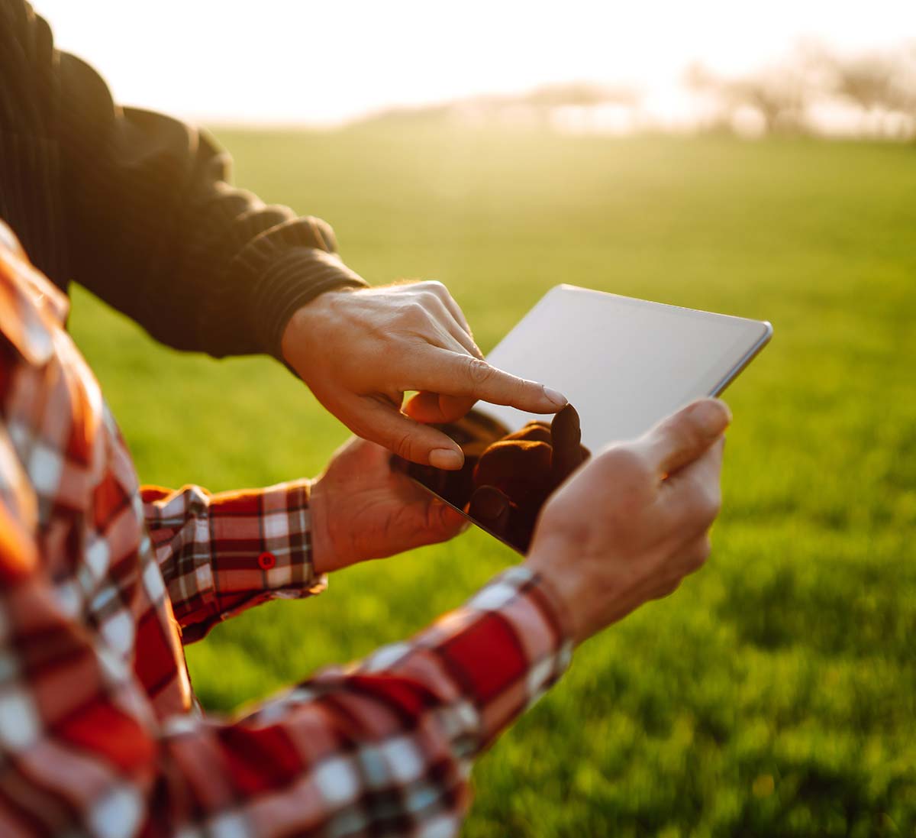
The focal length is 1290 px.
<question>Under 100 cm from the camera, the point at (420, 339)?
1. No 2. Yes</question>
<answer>2</answer>
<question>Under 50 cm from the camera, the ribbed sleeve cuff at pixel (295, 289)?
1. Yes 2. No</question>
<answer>2</answer>
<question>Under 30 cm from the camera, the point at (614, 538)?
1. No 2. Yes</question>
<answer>1</answer>
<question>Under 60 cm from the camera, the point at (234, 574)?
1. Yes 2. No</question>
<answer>2</answer>
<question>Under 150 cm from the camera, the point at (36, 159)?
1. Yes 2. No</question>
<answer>1</answer>
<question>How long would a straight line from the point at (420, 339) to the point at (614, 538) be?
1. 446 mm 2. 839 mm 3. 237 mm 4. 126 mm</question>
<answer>3</answer>
